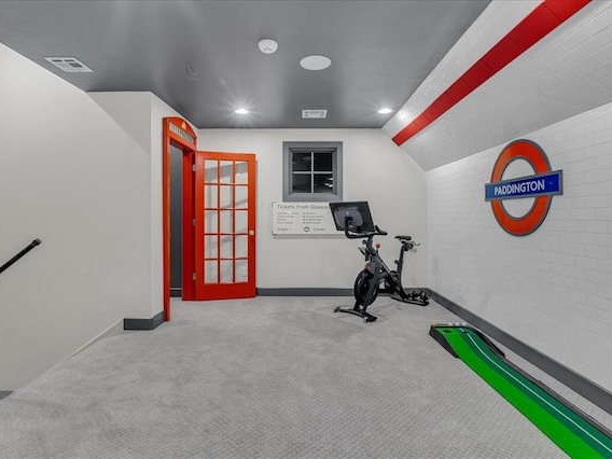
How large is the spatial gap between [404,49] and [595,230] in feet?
6.49

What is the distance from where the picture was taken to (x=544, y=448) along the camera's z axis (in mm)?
1692

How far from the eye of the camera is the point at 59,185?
3.54 meters

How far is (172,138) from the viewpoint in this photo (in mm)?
4034

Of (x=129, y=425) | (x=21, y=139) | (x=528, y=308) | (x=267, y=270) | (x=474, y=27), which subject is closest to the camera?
(x=129, y=425)

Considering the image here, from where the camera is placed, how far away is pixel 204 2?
213 centimetres

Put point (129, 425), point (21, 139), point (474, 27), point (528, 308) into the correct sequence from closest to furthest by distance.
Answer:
1. point (129, 425)
2. point (474, 27)
3. point (528, 308)
4. point (21, 139)

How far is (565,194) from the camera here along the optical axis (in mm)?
2454

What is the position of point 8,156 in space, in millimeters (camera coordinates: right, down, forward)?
(-3181, -776, 3429)

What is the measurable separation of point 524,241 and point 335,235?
8.70ft

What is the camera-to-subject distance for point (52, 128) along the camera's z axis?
11.5ft

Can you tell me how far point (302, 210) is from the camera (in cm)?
510

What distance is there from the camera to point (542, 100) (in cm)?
246

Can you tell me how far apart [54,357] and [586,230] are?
5.15 m

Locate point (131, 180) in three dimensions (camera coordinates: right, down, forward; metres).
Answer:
(-1.94, -0.55, 3.58)

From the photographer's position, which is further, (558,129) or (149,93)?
(149,93)

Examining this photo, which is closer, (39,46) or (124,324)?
(39,46)

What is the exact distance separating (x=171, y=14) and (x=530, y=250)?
3417mm

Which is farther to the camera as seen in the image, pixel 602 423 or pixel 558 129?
pixel 558 129

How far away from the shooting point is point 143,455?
1646 mm

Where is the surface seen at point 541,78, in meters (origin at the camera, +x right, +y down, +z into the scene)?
(1.69, -1.08, 2.31)

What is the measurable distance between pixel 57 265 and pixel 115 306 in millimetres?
774

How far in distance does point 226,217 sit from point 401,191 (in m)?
2.79
